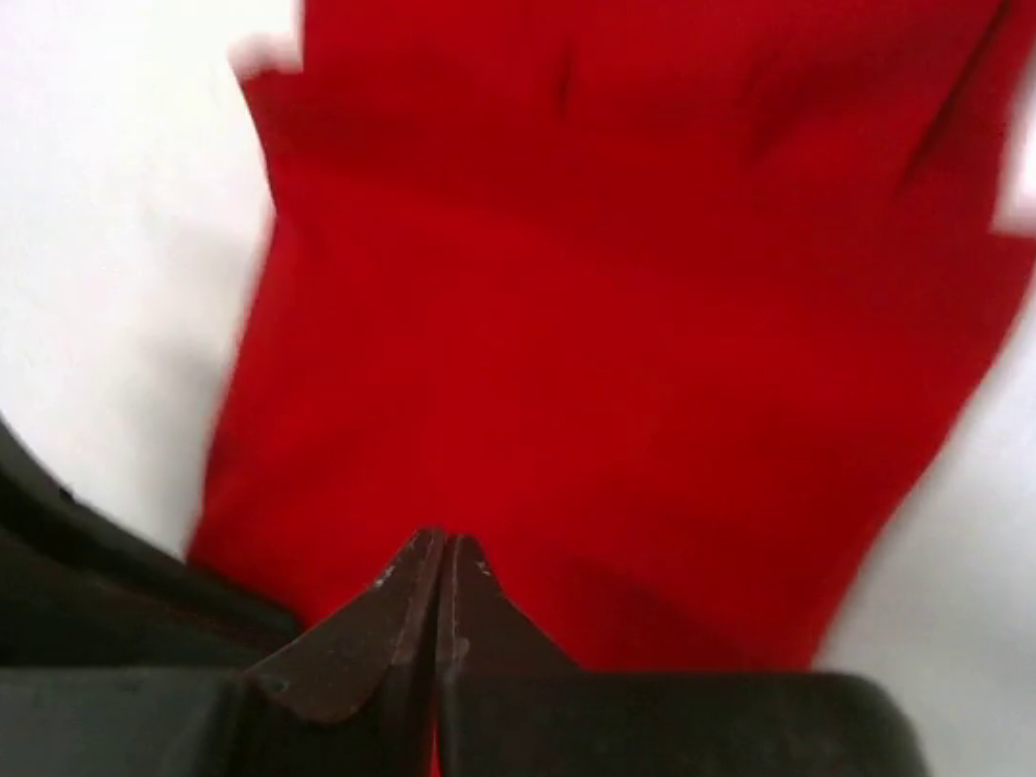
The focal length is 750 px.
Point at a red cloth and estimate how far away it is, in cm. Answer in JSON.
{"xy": [637, 292], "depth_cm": 20.0}
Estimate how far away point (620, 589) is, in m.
0.206
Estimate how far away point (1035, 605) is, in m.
0.158
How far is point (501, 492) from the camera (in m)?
0.225
